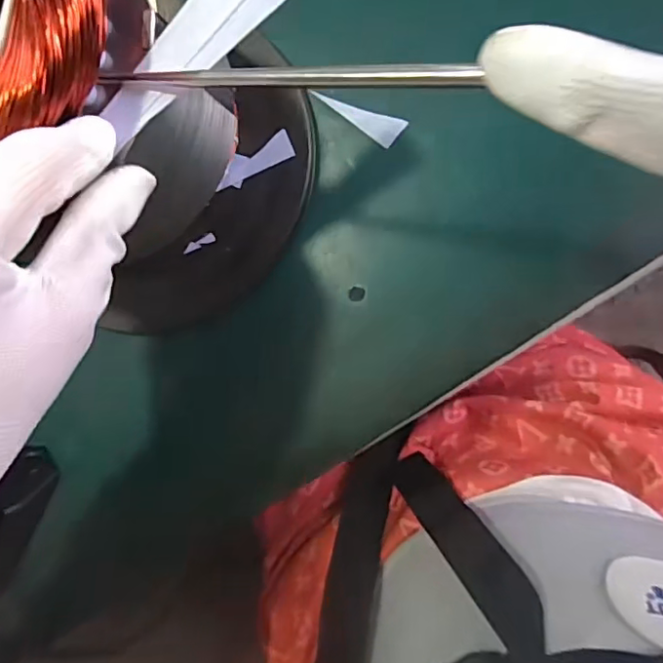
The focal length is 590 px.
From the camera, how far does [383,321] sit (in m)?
0.33

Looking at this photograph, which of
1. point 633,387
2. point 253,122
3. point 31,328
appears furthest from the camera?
point 633,387

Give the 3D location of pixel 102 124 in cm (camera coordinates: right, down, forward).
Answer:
(-7.9, -7.2, 18.6)

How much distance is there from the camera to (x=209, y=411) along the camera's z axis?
0.34 m

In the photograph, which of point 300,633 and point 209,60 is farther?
point 300,633

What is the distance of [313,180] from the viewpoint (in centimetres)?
31.3

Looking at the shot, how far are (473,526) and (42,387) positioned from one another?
279 millimetres

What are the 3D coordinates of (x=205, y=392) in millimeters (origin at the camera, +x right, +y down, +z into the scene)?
(-73, 31, 337)

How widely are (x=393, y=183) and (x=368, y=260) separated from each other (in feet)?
0.15

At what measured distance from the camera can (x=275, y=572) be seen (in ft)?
1.57

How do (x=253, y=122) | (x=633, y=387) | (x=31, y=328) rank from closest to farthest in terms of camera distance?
(x=31, y=328)
(x=253, y=122)
(x=633, y=387)

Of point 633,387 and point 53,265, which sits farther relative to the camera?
point 633,387

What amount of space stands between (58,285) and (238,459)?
0.19 meters

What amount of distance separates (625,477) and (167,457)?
290mm

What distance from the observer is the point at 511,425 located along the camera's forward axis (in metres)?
0.45

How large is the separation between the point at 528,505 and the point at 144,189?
0.32 metres

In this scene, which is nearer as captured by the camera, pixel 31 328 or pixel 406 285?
pixel 31 328

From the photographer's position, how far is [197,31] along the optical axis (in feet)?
0.60

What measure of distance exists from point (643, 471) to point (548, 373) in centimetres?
8.2

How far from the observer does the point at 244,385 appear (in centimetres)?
33.4

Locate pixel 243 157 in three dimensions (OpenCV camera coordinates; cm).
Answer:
(-5.0, -9.8, 31.1)

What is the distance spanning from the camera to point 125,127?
190mm

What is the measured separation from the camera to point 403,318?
1.080 feet
